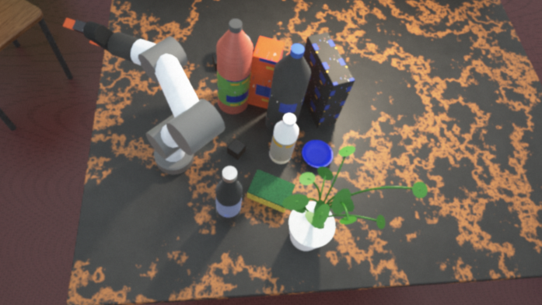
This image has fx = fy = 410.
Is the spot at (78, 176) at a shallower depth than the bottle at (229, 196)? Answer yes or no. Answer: No.
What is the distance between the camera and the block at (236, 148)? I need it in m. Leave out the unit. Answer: 1.085
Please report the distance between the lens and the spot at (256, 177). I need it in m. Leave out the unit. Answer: 1.048
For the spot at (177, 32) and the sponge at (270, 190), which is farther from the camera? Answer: spot at (177, 32)
